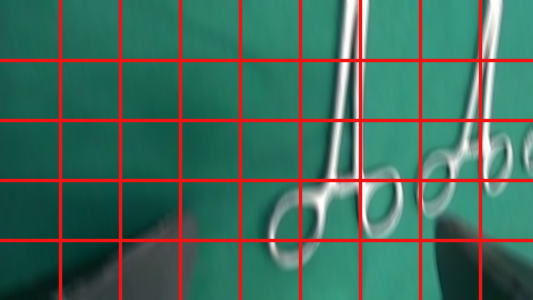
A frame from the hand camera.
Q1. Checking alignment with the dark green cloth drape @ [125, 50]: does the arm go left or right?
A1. Left

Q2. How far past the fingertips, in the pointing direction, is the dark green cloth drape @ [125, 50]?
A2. About 2.5 centimetres

